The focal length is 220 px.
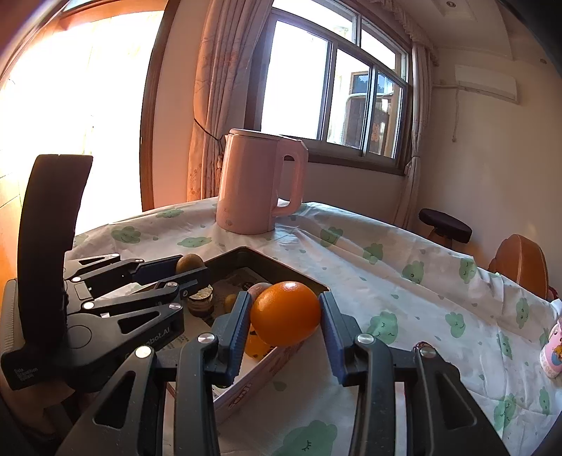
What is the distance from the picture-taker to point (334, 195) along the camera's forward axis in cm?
161.0

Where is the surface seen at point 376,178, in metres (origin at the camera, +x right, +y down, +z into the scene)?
(0.851, -0.587, 1.794)

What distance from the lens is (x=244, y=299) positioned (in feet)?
0.351

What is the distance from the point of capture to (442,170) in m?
1.824

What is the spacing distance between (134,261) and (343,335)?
6.48 inches

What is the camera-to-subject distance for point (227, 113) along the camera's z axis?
0.858m

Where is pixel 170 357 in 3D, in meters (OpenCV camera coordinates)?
(-0.044, 0.045, 0.067)

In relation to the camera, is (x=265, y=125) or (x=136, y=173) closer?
(x=136, y=173)

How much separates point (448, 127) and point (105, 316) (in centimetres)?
280.4

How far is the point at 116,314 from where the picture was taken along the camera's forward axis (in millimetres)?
91

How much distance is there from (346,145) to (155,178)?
4.732ft

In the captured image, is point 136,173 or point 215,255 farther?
point 136,173

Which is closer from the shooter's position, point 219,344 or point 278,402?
point 219,344

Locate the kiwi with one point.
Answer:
[190,263]

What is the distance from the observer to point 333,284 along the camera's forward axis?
1.080 feet

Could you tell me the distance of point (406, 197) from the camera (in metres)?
2.007

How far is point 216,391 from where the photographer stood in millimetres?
153

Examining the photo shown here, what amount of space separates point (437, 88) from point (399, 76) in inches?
24.30
